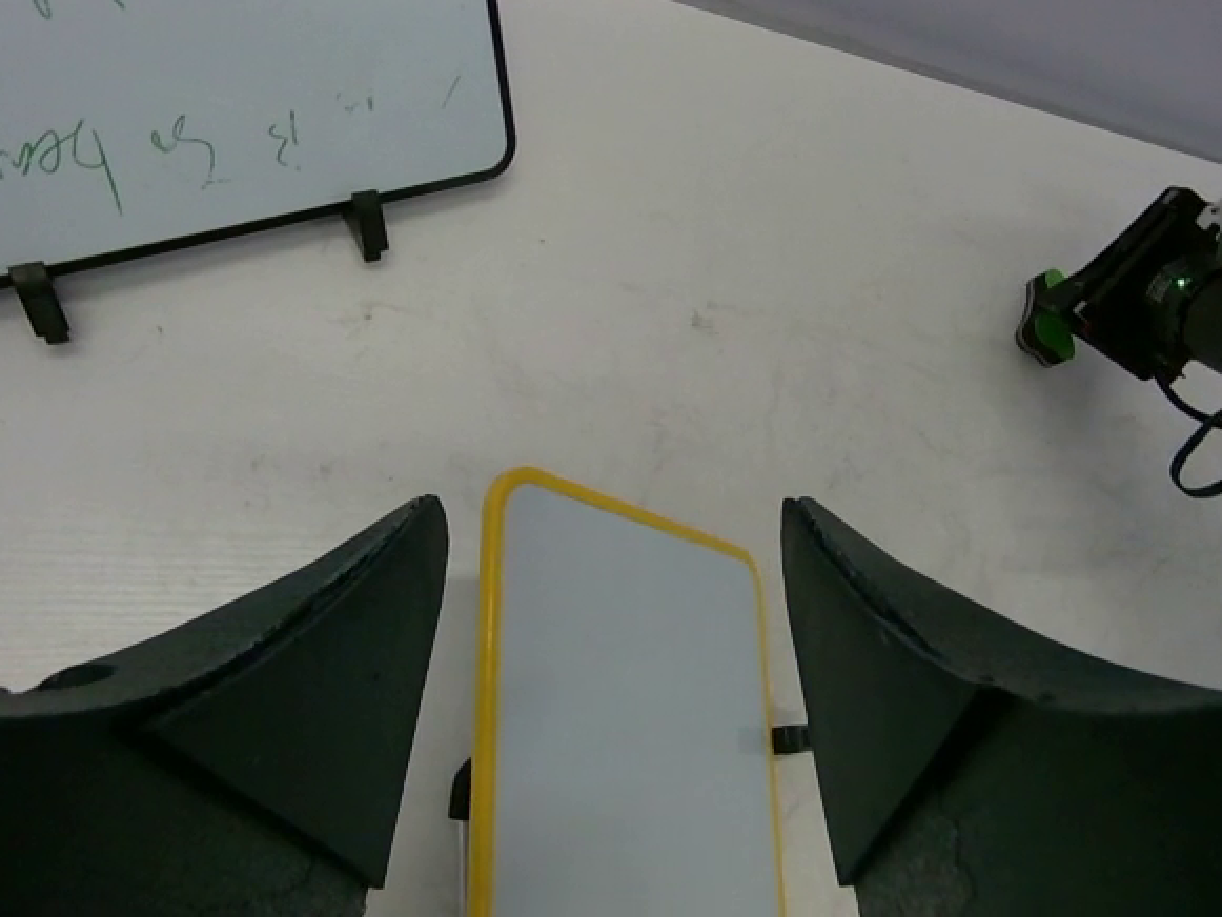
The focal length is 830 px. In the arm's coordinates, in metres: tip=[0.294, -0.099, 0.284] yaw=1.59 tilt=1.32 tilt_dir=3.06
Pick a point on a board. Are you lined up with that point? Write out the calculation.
Board: pixel (627, 800)
Where the gripper would land if lowered straight down: (486, 622)
Offset right in the image ≈ 0.065 m
Offset up in the image ≈ -0.049 m
Image right, in the arm's axes = (cos(yaw), sin(yaw)) = (cos(1.59), sin(1.59)) = (-0.019, 1.000)
Image up, in the arm's axes = (-sin(yaw), cos(yaw)) = (-1.000, -0.019)
Move = offset right × image right + offset up × image up = 0.065 × (-0.019, 1.000) + (-0.049) × (-1.000, -0.019) = (0.048, 0.066) m
New position = tip + move = (0.294, -0.099) + (0.048, 0.066) = (0.342, -0.033) m
Distance to move = √(0.048² + 0.066²) = 0.082 m
Lined up (within 0.02 m)? 0.082 ≥ 0.02, so no
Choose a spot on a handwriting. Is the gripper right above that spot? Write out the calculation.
Handwriting: pixel (51, 150)
Where the gripper would land if lowered straight down: (486, 622)
Offset right in the image ≈ -0.184 m
Offset up in the image ≈ 0.193 m
Image right, in the arm's axes = (cos(yaw), sin(yaw)) = (cos(1.59), sin(1.59)) = (-0.019, 1.000)
Image up, in the arm's axes = (-sin(yaw), cos(yaw)) = (-1.000, -0.019)
Move = offset right × image right + offset up × image up = -0.184 × (-0.019, 1.000) + 0.193 × (-1.000, -0.019) = (-0.190, -0.188) m
New position = tip + move = (0.294, -0.099) + (-0.190, -0.188) = (0.104, -0.287) m
Distance to move = √((-0.190)² + (-0.188)²) = 0.267 m
Lined up (within 0.02 m)? 0.267 ≥ 0.02, so no
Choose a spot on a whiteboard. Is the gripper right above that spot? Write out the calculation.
Whiteboard: pixel (196, 74)
Where the gripper would land if lowered straight down: (486, 622)
Offset right in the image ≈ -0.138 m
Offset up in the image ≈ 0.240 m
Image right, in the arm's axes = (cos(yaw), sin(yaw)) = (cos(1.59), sin(1.59)) = (-0.019, 1.000)
Image up, in the arm's axes = (-sin(yaw), cos(yaw)) = (-1.000, -0.019)
Move = offset right × image right + offset up × image up = -0.138 × (-0.019, 1.000) + 0.240 × (-1.000, -0.019) = (-0.237, -0.143) m
New position = tip + move = (0.294, -0.099) + (-0.237, -0.143) = (0.057, -0.242) m
Distance to move = √((-0.237)² + (-0.143)²) = 0.277 m
Lined up (within 0.02 m)? 0.277 ≥ 0.02, so no
